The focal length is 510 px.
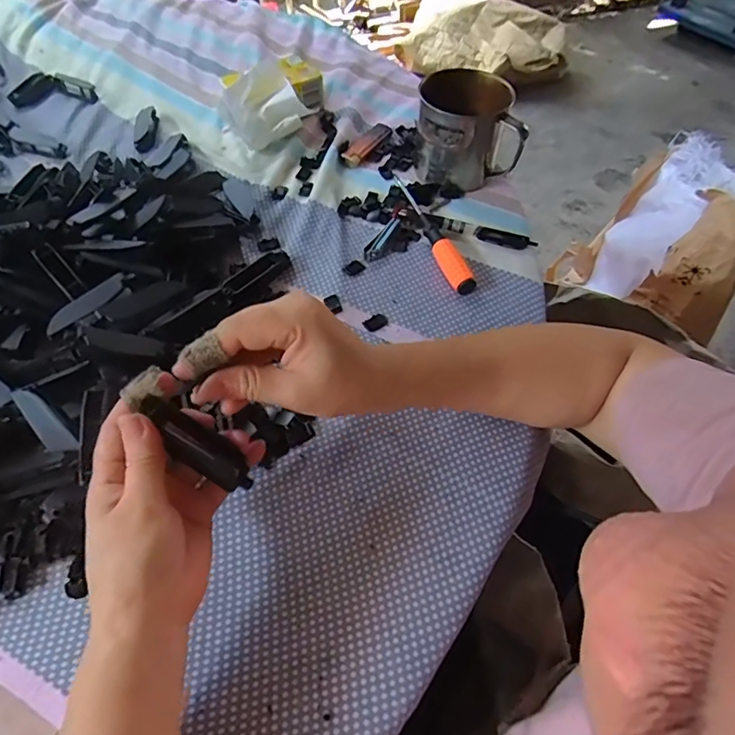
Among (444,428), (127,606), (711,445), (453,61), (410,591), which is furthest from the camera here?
(453,61)

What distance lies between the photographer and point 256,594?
329 millimetres

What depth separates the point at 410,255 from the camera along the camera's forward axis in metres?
0.491

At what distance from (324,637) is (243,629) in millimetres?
49

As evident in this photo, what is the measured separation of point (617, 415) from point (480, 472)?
100mm

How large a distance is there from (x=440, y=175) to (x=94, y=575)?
46.5 cm

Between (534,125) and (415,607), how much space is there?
7.189ft

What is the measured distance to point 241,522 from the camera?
35.0 cm

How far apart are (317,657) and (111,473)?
6.34 inches

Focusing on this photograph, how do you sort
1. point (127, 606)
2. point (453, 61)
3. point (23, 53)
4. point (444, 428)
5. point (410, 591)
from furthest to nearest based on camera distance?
point (453, 61) > point (23, 53) > point (444, 428) > point (410, 591) > point (127, 606)

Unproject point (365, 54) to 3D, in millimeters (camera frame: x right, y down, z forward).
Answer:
(-3, -443, 706)

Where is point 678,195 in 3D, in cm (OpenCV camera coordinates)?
(62.8, -34.8, 101.9)

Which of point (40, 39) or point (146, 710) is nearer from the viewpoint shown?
point (146, 710)

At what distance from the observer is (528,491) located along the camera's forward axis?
0.374 meters

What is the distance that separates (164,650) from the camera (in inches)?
10.26

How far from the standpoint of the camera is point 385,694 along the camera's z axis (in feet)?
0.995

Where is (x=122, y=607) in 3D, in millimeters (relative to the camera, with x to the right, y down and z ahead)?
(-114, 111, 244)

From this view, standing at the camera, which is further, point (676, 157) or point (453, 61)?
point (453, 61)

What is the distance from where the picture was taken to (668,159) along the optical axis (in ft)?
3.602

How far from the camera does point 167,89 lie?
0.654 metres

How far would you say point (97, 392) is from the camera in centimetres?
35.4

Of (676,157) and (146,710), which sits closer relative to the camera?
(146,710)

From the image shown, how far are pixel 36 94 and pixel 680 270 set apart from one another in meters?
0.984
